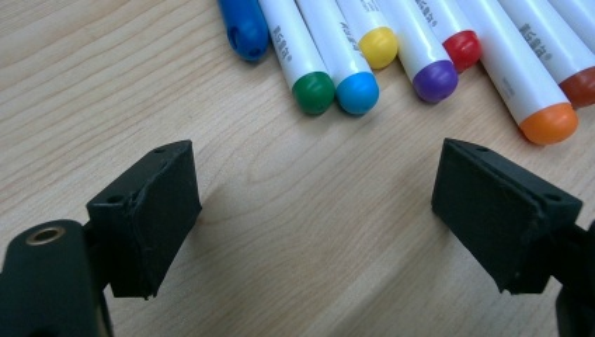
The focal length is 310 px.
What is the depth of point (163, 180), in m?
0.068
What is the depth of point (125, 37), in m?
0.136
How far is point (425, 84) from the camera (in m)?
0.110
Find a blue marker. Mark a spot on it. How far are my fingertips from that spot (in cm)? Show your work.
Where the fingertips would meet: at (310, 155), depth ≈ 10.8 cm
Blue marker: at (242, 16), depth ≈ 11.9 cm
Ahead = object depth - fingertip depth = 11.9 - 10.8 = 1.1 cm
Right of the fingertips ≈ -2.6 cm
Down from the fingertips ≈ -5.5 cm
Straight-line distance = √(ahead² + right² + down²) = √(1.1² + (-2.6)² + (-5.5)²) = 6.2 cm
